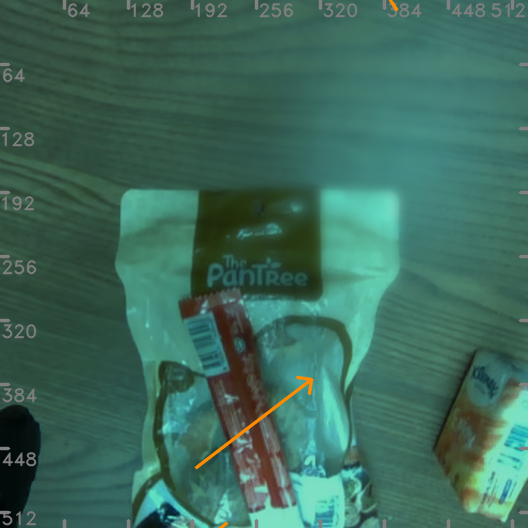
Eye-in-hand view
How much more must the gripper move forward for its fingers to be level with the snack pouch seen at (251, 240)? ~169 millimetres
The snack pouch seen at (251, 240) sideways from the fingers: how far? left by 17 millimetres
